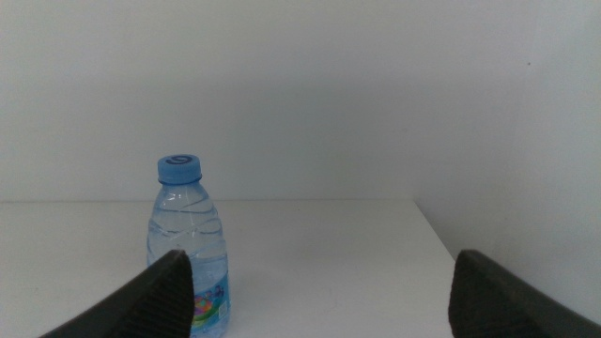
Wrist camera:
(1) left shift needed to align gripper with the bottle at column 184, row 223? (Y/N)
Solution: Y
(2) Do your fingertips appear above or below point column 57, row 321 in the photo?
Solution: In the photo, the fingertips are above point column 57, row 321.
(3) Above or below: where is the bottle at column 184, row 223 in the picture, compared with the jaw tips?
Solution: The bottle at column 184, row 223 appears above the jaw tips in the picture.
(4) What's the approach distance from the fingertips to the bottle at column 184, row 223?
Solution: The bottle at column 184, row 223 is 7.4 in ahead.
